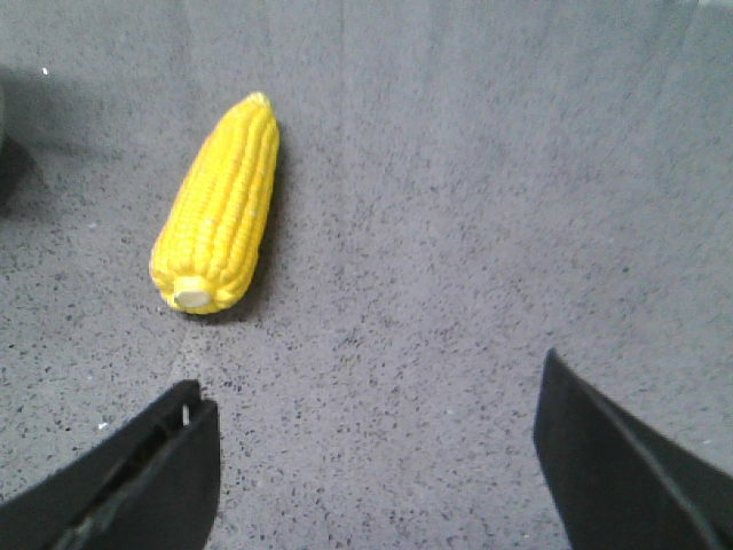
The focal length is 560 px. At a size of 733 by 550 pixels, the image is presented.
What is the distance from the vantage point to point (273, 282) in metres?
0.314

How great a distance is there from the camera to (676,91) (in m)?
0.477

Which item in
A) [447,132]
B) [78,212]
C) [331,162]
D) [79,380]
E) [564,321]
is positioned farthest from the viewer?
[447,132]

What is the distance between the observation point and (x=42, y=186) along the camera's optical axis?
35.9 cm

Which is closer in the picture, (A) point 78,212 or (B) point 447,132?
(A) point 78,212

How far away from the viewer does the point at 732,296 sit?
32.2cm

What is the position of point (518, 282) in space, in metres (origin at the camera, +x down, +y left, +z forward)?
(0.012, -0.088, 0.322)

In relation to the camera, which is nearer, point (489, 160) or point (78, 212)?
point (78, 212)

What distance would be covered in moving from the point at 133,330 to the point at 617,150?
0.347 metres

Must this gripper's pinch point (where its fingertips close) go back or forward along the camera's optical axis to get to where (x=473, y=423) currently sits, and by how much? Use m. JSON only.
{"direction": "forward", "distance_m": 0.145}

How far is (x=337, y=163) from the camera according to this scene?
0.389 meters

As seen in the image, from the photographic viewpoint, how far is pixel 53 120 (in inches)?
15.97

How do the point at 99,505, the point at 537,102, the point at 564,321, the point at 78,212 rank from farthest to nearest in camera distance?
the point at 537,102 > the point at 78,212 > the point at 564,321 > the point at 99,505

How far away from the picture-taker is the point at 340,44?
1.660 feet

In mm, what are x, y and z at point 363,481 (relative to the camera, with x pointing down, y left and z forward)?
(94, 0, 241)

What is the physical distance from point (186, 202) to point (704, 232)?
12.34 inches

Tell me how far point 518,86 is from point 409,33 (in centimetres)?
12.2

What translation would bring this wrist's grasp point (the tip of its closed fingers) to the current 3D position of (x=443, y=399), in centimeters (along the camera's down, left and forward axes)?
(3.4, -3.5, 15.3)

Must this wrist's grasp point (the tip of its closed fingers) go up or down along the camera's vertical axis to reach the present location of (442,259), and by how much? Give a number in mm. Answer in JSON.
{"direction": "up", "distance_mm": 33}

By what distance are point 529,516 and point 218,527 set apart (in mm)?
127

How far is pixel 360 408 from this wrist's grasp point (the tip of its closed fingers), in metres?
0.152

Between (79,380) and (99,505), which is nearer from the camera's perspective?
(99,505)

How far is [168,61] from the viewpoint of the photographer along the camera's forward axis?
0.470 meters

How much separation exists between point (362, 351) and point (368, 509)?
3.02 inches

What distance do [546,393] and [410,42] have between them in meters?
0.464

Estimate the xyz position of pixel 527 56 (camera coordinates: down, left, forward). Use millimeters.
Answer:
(-182, -146, 505)

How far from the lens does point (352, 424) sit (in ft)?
0.847
